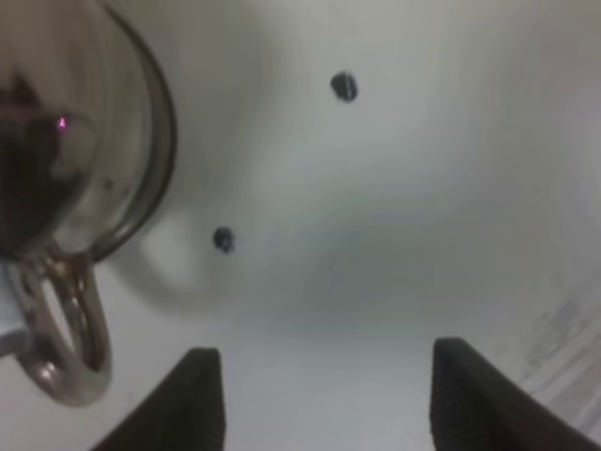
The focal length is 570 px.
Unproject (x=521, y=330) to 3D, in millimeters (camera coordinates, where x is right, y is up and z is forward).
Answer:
(88, -42, 232)

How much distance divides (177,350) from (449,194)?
0.12 metres

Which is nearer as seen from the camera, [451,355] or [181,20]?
[451,355]

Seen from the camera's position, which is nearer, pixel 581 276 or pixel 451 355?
pixel 451 355

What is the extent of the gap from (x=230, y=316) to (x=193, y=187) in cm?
4.8

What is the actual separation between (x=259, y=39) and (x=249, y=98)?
0.068 feet

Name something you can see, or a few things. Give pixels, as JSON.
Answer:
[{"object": "handle", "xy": [63, 328]}]

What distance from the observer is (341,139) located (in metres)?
0.21

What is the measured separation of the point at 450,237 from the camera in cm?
22.4

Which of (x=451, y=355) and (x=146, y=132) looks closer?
(x=451, y=355)

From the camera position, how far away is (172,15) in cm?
19.8

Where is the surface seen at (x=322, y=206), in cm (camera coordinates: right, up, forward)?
(0.7, 0.8, 21.3)

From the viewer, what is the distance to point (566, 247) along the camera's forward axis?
0.767 ft

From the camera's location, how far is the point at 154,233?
20.1 centimetres

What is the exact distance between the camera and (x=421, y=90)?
0.22 m

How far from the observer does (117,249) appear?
0.653ft

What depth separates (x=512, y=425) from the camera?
8.5 cm

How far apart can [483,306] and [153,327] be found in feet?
0.42
